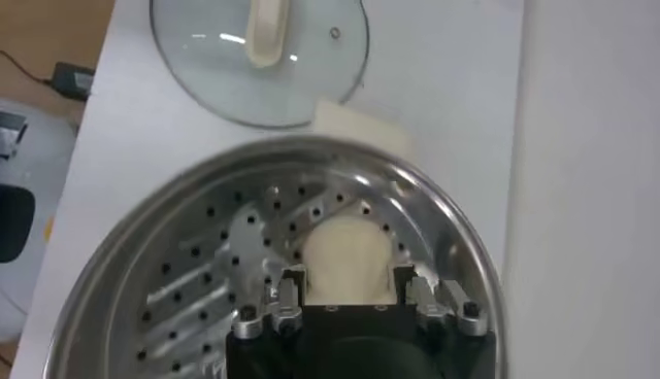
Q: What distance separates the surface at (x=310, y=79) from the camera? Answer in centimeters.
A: 46.2 cm
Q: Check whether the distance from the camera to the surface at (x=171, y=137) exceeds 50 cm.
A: no
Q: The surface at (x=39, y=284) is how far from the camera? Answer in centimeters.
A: 36.1 cm
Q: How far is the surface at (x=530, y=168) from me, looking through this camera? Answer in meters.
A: 0.533 m
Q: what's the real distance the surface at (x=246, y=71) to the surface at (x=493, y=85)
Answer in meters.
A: 0.384 m
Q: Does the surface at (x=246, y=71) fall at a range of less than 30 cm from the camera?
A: no
